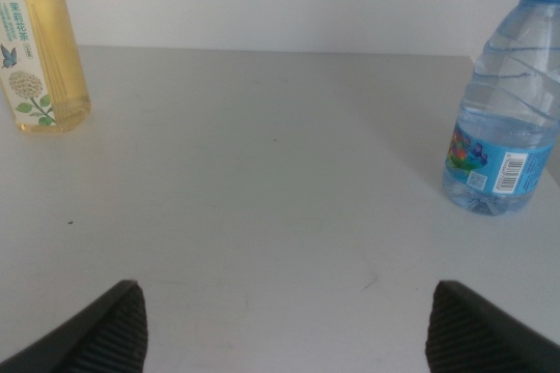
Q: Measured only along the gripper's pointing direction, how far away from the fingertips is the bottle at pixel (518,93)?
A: 19.4 centimeters
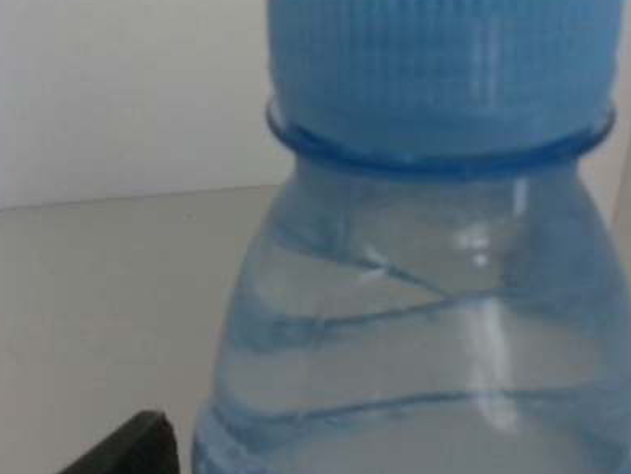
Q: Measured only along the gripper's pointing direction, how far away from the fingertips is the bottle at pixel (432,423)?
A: 13.2 centimeters
